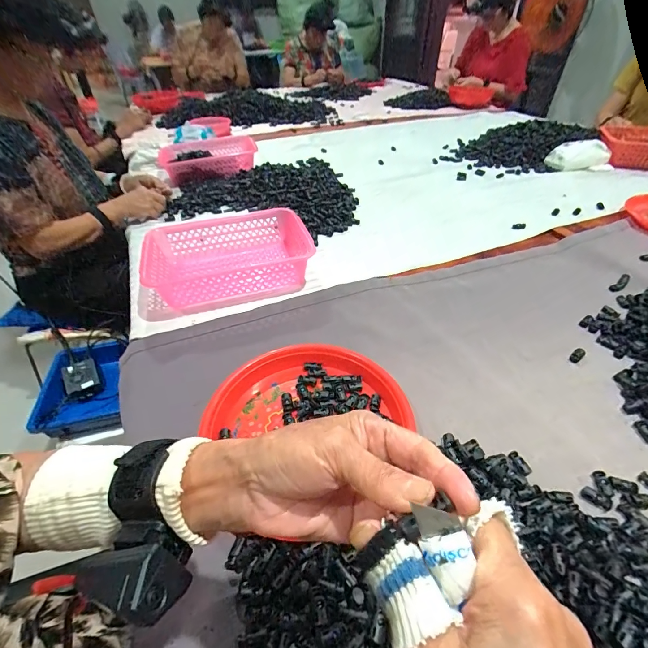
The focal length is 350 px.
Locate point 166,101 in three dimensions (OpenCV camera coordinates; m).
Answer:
(-0.770, -1.086, 1.706)

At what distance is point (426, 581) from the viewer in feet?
0.47

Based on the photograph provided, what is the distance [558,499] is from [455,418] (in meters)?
0.13

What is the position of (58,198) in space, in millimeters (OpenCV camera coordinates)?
(-618, -291, 811)

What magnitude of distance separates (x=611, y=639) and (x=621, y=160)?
1.31 m

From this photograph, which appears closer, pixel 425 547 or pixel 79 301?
pixel 425 547

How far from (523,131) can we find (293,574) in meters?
1.43

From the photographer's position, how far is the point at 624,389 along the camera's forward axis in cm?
48.9

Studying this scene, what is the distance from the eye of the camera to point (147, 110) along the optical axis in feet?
5.52

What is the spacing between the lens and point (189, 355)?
565 millimetres

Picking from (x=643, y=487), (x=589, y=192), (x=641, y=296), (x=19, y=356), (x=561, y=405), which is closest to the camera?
(x=643, y=487)

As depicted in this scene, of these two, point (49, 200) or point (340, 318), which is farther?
point (49, 200)

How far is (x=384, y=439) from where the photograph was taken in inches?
7.73

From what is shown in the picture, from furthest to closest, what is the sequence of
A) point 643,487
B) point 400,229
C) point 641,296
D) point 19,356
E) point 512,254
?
point 19,356 > point 400,229 > point 512,254 > point 641,296 > point 643,487

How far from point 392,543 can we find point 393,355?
0.42 metres

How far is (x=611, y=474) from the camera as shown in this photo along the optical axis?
40.0cm

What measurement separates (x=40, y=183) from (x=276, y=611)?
3.124 feet

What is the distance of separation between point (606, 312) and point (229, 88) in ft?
7.38

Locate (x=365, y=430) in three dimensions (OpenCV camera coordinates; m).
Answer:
(0.024, 0.061, 0.201)

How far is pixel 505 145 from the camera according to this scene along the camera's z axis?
1.20 meters

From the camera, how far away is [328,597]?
30.9cm

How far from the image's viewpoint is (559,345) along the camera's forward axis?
22.19 inches

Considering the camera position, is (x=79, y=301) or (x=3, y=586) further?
(x=79, y=301)
